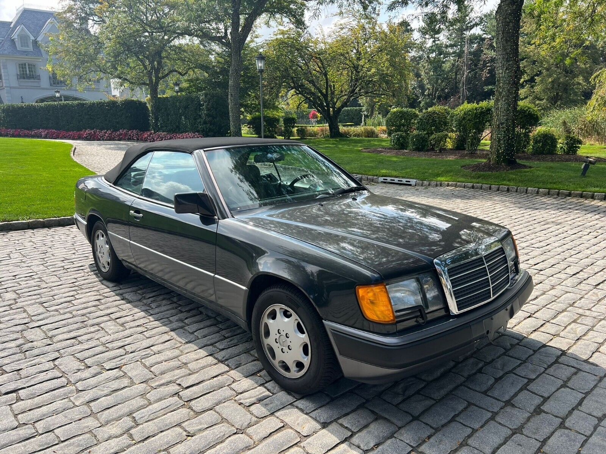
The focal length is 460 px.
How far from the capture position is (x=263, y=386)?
3.33 metres

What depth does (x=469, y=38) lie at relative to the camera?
182 ft

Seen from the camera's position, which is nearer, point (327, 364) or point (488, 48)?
point (327, 364)

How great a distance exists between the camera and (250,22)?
75.3 ft

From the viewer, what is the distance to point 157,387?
3318 mm

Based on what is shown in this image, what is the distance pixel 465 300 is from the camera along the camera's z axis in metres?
2.98

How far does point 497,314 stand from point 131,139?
1364 inches

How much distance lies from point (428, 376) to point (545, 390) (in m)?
0.79

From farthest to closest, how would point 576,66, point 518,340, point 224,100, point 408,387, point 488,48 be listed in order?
point 488,48
point 576,66
point 224,100
point 518,340
point 408,387

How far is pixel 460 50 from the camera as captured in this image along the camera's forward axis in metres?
60.1

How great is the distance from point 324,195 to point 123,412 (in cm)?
240

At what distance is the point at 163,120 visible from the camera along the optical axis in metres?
32.5

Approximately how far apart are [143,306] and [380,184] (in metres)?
9.77

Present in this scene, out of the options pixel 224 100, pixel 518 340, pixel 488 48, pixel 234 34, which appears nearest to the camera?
pixel 518 340

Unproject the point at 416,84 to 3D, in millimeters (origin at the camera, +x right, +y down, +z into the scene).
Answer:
(15124, -19012, 61062)

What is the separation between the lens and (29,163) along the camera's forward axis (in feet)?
55.6

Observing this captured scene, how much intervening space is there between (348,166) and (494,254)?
1321cm

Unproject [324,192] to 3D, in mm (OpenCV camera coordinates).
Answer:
(204, -322, 4297)

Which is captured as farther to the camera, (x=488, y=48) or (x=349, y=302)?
(x=488, y=48)

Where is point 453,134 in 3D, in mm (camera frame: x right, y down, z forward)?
(6559, -4018, 19953)

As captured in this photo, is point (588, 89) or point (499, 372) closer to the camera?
point (499, 372)

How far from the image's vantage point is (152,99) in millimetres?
32969

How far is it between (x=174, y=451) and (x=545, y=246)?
5992 mm
